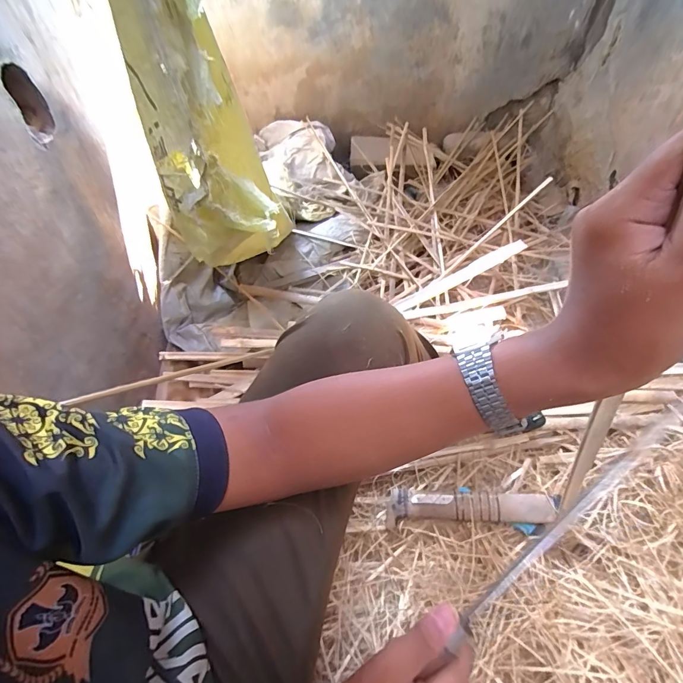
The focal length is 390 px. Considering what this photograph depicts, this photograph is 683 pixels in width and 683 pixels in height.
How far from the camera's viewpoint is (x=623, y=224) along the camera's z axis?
177mm

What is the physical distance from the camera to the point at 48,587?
206 mm

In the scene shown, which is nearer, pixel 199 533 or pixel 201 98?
pixel 199 533

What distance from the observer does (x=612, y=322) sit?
0.184 meters

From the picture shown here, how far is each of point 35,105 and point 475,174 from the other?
103.1 centimetres

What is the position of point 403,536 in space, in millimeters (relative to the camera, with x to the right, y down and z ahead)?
(107, 336, 672)

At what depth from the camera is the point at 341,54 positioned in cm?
116.4

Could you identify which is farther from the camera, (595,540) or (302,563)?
(595,540)

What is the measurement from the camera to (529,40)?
1.134 metres

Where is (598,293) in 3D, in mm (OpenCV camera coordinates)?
(123, -23, 187)

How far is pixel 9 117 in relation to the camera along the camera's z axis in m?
0.528

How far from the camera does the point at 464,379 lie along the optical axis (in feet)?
0.781

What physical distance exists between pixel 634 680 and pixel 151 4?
0.993 metres

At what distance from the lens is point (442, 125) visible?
1.309m

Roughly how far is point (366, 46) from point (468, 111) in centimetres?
38.7

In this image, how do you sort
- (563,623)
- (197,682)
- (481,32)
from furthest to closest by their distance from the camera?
(481,32)
(563,623)
(197,682)

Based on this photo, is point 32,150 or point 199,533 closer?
point 199,533

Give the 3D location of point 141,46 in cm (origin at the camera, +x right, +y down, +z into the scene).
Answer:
(-25.8, -38.0, 50.3)

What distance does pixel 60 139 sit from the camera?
0.642 metres

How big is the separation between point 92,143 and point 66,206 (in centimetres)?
16.0

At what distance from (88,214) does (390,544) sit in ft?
2.573

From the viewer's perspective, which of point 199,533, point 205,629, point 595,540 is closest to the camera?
point 205,629

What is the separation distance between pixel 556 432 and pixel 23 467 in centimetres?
80.6
